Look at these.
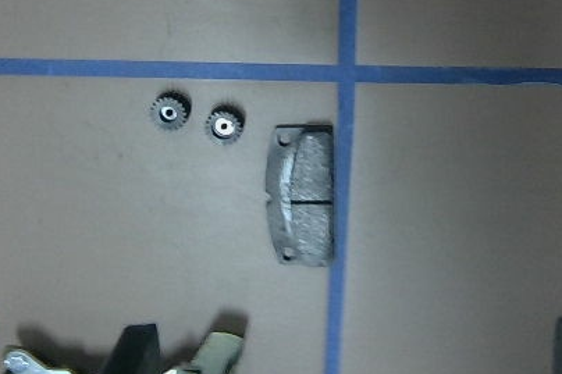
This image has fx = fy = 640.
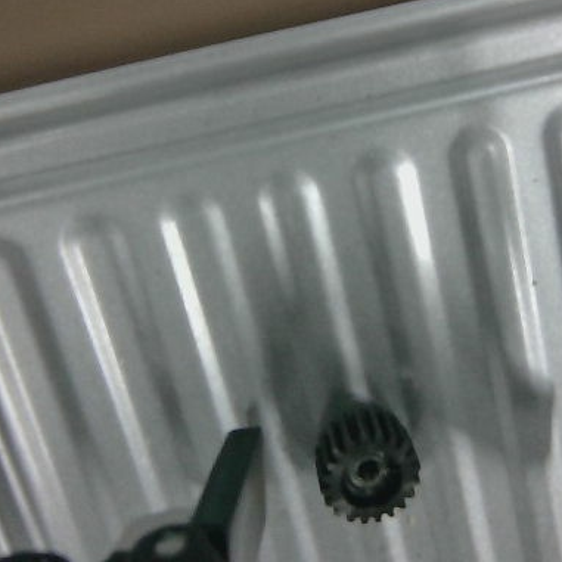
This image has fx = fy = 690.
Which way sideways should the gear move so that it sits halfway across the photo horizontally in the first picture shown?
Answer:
right
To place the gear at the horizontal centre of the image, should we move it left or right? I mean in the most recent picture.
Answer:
left
